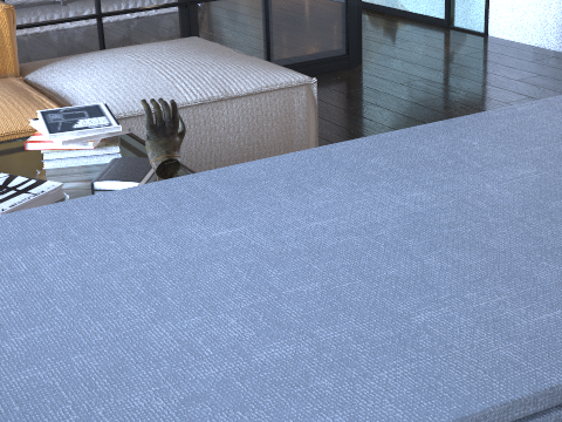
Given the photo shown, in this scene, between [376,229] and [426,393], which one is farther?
[376,229]

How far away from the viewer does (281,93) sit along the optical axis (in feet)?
12.2

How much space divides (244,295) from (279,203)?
0.24 metres

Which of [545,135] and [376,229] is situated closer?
[376,229]

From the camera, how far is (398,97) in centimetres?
482

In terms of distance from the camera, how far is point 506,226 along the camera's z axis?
3.45ft

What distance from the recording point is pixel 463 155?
127cm

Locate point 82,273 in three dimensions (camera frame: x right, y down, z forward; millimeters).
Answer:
(-190, 60, 984)

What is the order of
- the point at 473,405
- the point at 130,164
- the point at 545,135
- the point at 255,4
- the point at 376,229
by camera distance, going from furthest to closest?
the point at 255,4, the point at 130,164, the point at 545,135, the point at 376,229, the point at 473,405

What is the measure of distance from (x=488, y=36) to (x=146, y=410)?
17.9ft

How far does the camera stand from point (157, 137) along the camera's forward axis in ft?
8.05

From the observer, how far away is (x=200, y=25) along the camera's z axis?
16.2ft

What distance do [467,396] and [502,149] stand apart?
0.59m

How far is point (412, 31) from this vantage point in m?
6.21

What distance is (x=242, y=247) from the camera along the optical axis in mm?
1028

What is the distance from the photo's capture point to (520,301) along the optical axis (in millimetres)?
891

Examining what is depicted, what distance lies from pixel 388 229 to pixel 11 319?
0.39 meters

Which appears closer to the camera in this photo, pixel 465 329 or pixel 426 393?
pixel 426 393

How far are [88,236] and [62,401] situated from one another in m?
0.34

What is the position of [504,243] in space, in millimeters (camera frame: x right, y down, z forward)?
(213, 32, 1011)

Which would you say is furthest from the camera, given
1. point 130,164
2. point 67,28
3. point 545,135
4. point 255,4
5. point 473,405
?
point 255,4

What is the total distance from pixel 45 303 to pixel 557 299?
449 mm

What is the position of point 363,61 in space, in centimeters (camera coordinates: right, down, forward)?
(43, -78, 553)
